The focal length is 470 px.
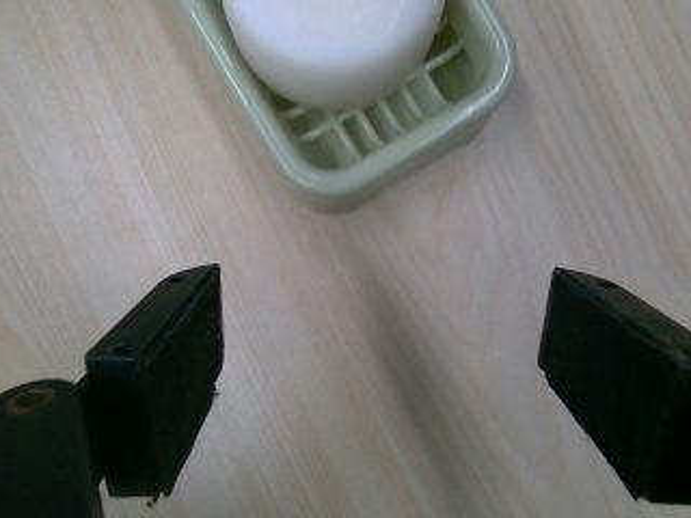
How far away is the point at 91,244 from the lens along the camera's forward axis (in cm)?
17.9

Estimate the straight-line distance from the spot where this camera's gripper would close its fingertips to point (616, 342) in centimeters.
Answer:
5.4

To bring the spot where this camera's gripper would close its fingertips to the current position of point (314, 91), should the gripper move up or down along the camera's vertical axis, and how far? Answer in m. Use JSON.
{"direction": "up", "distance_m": 0.055}

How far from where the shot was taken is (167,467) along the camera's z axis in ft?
0.230

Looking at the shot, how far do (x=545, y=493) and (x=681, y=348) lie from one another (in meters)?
0.145

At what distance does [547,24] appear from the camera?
180 mm

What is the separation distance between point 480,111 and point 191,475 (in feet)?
0.550

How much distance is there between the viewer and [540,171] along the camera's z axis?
0.588ft

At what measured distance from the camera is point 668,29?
0.180m

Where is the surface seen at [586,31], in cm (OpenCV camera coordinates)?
(9.2, -8.7, 18.0)

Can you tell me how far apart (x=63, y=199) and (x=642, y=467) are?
196mm

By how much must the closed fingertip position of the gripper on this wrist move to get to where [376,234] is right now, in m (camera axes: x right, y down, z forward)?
(0.005, -0.016, 0.066)

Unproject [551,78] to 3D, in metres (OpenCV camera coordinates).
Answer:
(0.079, -0.069, 0.180)

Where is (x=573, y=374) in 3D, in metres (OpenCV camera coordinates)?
(0.039, 0.020, 0.081)

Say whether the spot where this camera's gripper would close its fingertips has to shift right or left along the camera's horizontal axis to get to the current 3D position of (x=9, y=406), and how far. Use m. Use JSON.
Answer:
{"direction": "left", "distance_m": 0.051}

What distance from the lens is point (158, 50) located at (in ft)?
0.593

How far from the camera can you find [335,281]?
0.587ft

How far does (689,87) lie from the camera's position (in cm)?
17.9

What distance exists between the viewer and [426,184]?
17.9cm

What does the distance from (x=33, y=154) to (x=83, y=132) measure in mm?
21

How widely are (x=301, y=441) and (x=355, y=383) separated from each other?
0.100 feet

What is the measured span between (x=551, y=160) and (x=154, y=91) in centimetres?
15.5
